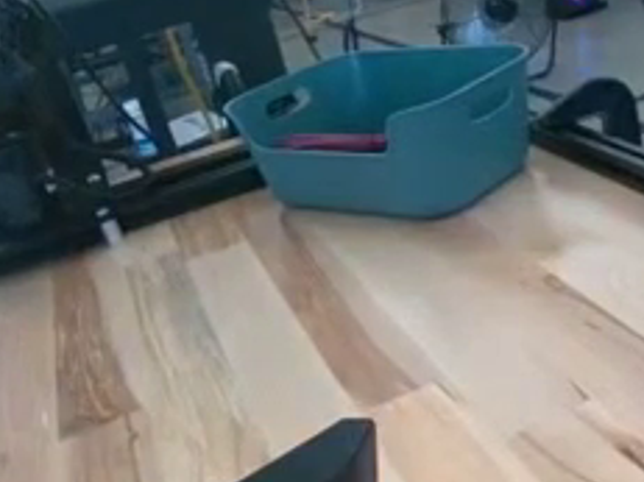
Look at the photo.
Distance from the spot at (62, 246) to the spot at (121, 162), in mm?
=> About 98 mm apart.
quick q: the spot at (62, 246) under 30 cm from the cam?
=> No.
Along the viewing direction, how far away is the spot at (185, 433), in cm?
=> Roughly 44.5 cm from the viewpoint.
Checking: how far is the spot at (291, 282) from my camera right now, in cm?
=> Roughly 57.2 cm.
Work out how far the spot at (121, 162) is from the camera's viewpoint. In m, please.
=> 0.796 m or so.
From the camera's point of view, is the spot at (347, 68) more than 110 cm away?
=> No.
